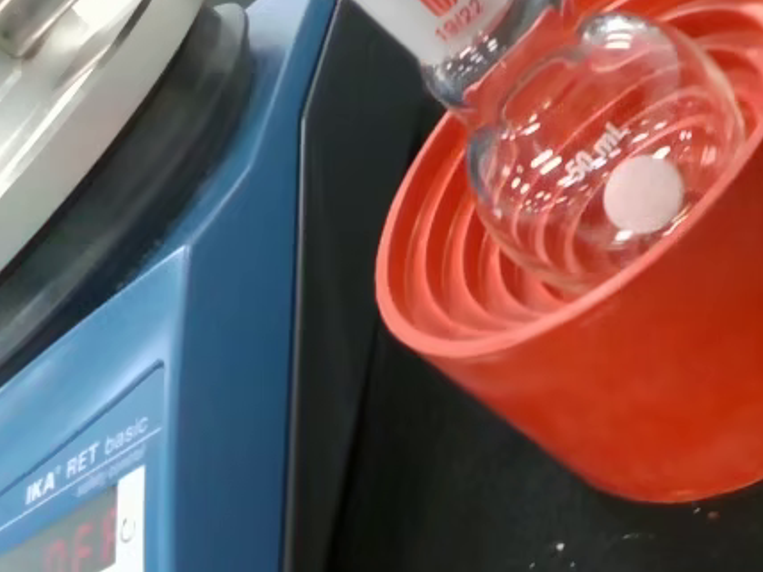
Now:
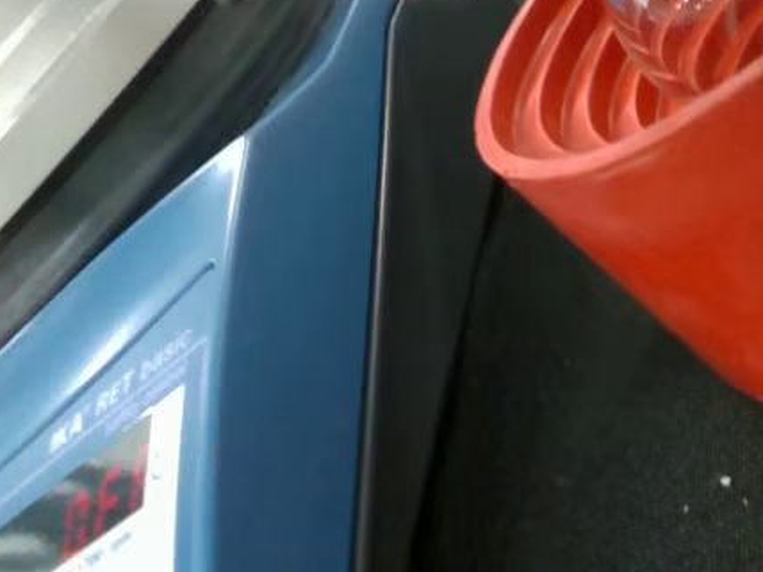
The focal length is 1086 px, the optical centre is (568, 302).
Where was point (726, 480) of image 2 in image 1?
[560, 546]
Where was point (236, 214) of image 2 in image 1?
[181, 319]
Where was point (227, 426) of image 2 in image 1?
[182, 503]
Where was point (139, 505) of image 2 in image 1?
[112, 560]
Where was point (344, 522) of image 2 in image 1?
[274, 571]
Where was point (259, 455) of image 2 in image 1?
[207, 524]
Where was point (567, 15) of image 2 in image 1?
[450, 169]
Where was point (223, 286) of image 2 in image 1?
[172, 382]
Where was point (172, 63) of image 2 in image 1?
[115, 161]
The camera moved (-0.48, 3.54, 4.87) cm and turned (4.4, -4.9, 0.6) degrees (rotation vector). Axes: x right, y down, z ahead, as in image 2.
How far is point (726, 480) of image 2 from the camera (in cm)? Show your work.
In image 1: (560, 546)
Lens distortion: small
With the camera's turn undone = (560, 546) rotated by (-4.4, 4.9, -0.6) degrees = (657, 636)
Disparity in y = 636 - 480 = 156 px
Pixels from centre = 636 - 302 = 334 px
Depth = (focal length · move down - pixels from centre · move ahead) / disparity = (1086 · 3.54 - 334 · 4.87) / 156 = (3844.44 - 1626.58) / 156 = 2217.86 / 156 = 14.2 cm
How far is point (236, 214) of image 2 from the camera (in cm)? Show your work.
In image 1: (181, 319)
Lens distortion: small
With the camera's turn undone = (181, 319) rotated by (-4.4, 4.9, -0.6) degrees = (282, 405)
Disparity in y = 405 - 214 = 191 px
Pixels from centre = 405 - 302 = 103 px
Depth = (focal length · move down - pixels from centre · move ahead) / disparity = (1086 · 3.54 - 103 · 4.87) / 191 = (3844.44 - 501.61) / 191 = 3342.83 / 191 = 17.5 cm
